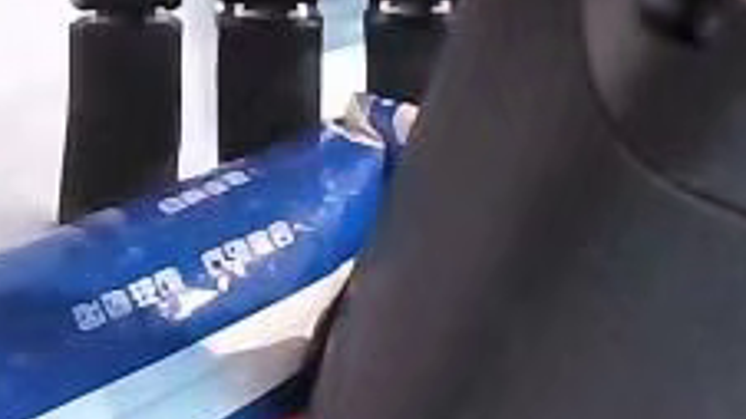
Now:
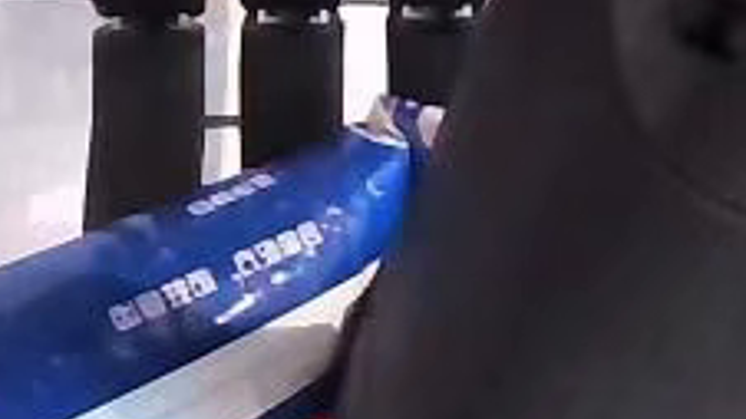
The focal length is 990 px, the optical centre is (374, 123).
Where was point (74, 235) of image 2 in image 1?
moved
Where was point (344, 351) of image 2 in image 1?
on the gripper
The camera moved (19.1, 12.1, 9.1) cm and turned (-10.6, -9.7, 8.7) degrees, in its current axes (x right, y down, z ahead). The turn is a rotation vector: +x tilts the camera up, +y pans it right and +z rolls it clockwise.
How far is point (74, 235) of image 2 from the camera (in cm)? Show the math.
In image 1: it moved, so can't triangulate
Estimated depth ≈ 5.6 cm
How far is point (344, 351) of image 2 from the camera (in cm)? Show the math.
In image 1: it moves with the camera, so can't triangulate
Estimated depth ≈ 7.6 cm
